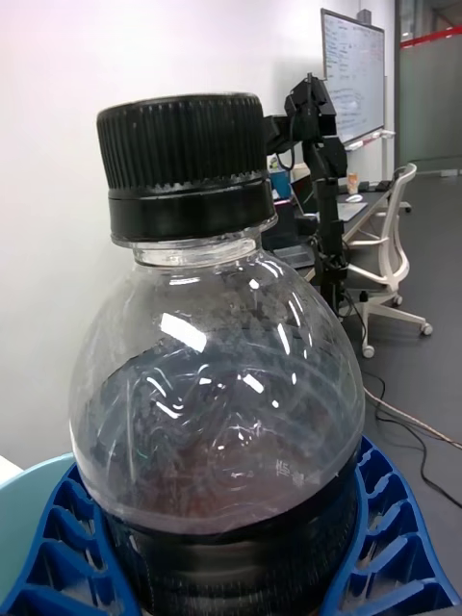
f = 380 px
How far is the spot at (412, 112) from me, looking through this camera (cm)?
557.6 cm.
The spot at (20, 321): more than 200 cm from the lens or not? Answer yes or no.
No.
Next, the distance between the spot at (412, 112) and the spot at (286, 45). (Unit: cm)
387.1 cm.
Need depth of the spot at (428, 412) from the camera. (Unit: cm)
162.0 cm.
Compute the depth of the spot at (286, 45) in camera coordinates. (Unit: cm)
268.6 cm.
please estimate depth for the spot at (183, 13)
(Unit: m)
1.830 m.
